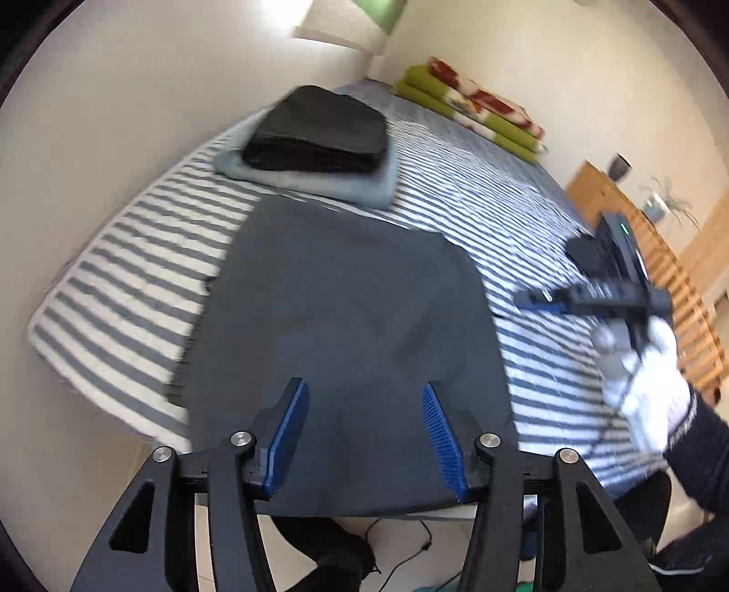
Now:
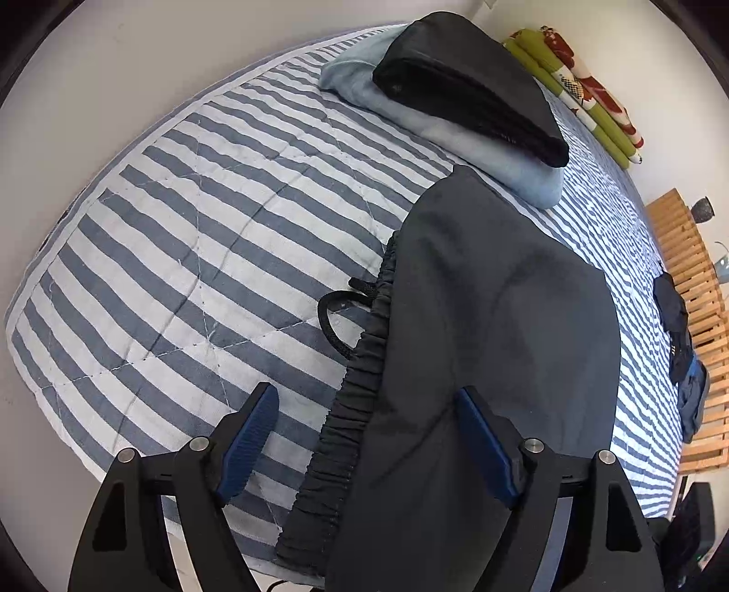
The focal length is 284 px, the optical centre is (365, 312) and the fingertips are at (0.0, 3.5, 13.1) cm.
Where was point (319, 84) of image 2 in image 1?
[213, 169]
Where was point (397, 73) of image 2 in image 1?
[254, 150]
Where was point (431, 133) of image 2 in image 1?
[284, 183]
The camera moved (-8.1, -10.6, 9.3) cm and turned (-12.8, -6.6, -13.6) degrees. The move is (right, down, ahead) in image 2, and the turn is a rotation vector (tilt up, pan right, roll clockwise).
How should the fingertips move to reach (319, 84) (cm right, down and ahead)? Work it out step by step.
In image 1: (213, 169)
Lens distortion: too large to triangulate
Estimated depth: about 20.1 cm
Right of the camera: about -4.4 cm
Down from the camera: about -21.6 cm
Offset = (right, down, depth) - fingertips = (-4.4, -21.6, 20.1) - (0.0, 3.5, 13.1) = (-4.4, -25.1, 7.0) cm
Between the fingers? no
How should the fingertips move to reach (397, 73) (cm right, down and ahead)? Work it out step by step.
In image 1: (254, 150)
Lens distortion: too large to triangulate
Estimated depth: about 17.1 cm
Right of the camera: about 2.7 cm
Down from the camera: about -19.8 cm
Offset = (right, down, depth) - fingertips = (2.7, -19.8, 17.1) - (0.0, 3.5, 13.1) = (2.7, -23.3, 4.0) cm
Between the fingers? no
